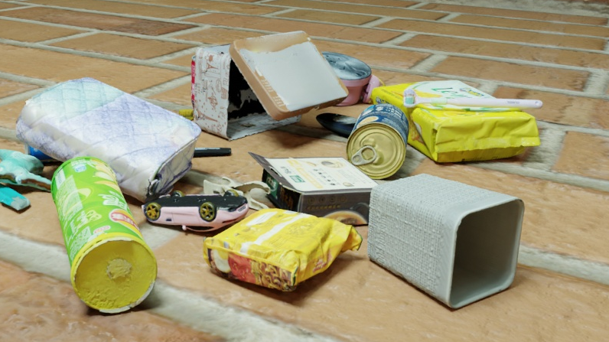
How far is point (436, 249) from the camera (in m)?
0.610
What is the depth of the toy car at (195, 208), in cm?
75.1
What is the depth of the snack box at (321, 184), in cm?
79.3
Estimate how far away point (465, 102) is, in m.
0.968
